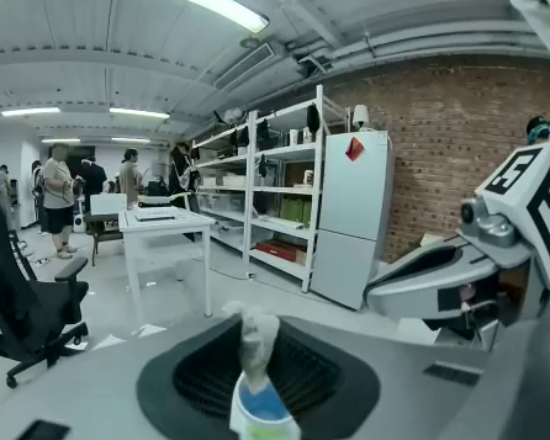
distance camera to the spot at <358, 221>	1.47 m
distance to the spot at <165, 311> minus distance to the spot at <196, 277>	-0.62 m
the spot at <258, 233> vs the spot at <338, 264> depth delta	1.10 m
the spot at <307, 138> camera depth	1.73 m
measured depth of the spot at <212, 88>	2.54 m
